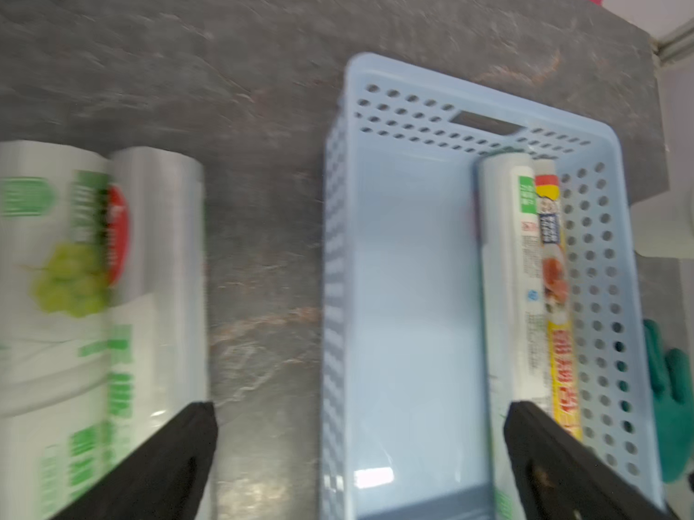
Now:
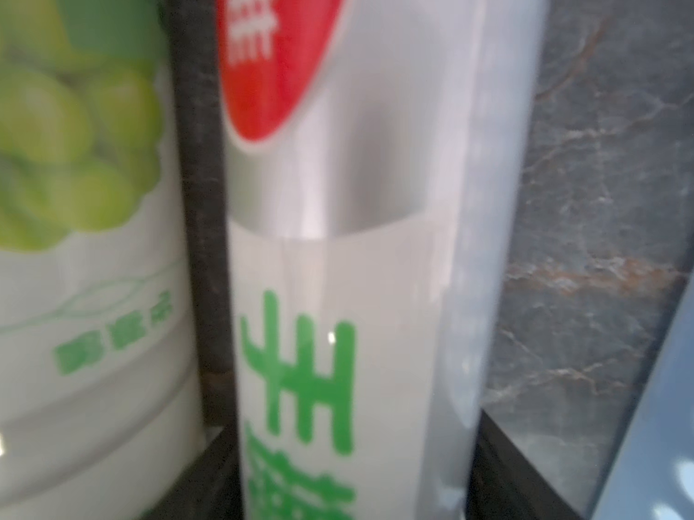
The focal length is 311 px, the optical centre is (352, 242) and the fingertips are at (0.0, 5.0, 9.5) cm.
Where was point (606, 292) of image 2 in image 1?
[297, 322]
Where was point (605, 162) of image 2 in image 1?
[282, 275]
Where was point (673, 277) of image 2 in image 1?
[320, 312]
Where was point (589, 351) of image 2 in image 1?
[298, 349]
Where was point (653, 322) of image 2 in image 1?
[319, 331]
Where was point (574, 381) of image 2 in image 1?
[296, 364]
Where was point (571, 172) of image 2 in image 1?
[271, 280]
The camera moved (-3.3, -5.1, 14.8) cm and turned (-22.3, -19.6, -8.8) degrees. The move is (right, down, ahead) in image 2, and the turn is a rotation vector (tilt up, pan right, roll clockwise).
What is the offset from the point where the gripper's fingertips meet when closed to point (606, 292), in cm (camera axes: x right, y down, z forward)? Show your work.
In image 1: (297, 322)
Lens distortion: small
Corrected for the turn = (297, 322) rotated by (22.3, 19.6, 8.8) degrees = (403, 197)
Shift in x = 403 - 606 = -203 px
Pixels from centre = 403 - 352 = 51 px
Depth = (focal length × move right - pixels from centre × move ahead) / shift = (311 × (-3.3) - 51 × 14.8) / (-203) = (-1026.3 - 754.8) / (-203) = -1781.1 / (-203) = 8.8 cm
Right of the camera = (x - centre x) × depth / focal length = (606 - 352) × 8.8 / 311 = 7.2 cm
Down from the camera = (y - centre y) × depth / focal length = (292 - 242) × 8.8 / 311 = 1.4 cm
From the fingertips = (right, down, depth) - fingertips = (7.2, 1.4, 8.8) - (0.0, 5.0, 9.5) = (7.2, -3.6, -0.7) cm
Between the fingers? no
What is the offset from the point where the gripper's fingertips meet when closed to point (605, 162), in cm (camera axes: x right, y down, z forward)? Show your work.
In image 1: (282, 275)
Lens distortion: small
Corrected for the turn = (282, 275) rotated by (22.3, 19.6, 8.8) degrees = (395, 148)
Shift in x = 395 - 605 = -210 px
Pixels from centre = 395 - 352 = 43 px
Depth = (focal length × move right - pixels from centre × move ahead) / shift = (311 × (-3.3) - 43 × 14.8) / (-210) = (-1026.3 - 636.4) / (-210) = -1662.7 / (-210) = 7.9 cm
Right of the camera = (x - centre x) × depth / focal length = (605 - 352) × 7.9 / 311 = 6.4 cm
Down from the camera = (y - centre y) × depth / focal length = (162 - 242) × 7.9 / 311 = -2.0 cm
From the fingertips = (right, down, depth) - fingertips = (6.4, -2.0, 7.9) - (0.0, 5.0, 9.5) = (6.4, -7.0, -1.6) cm
Between the fingers? no
